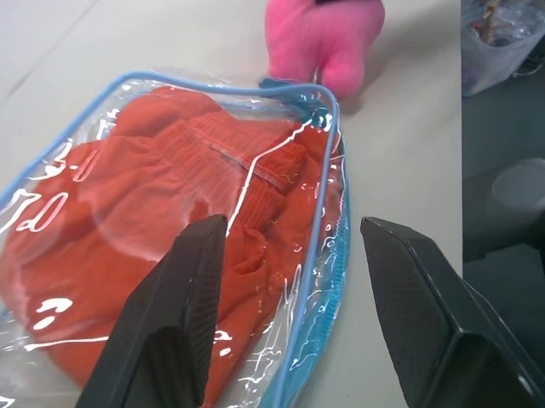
Any cloth in view?
=> yes
Find the real distance, not the image one, between the surface at (x=77, y=378) and the surface at (x=53, y=299). Report lengths in metres.
=> 0.047
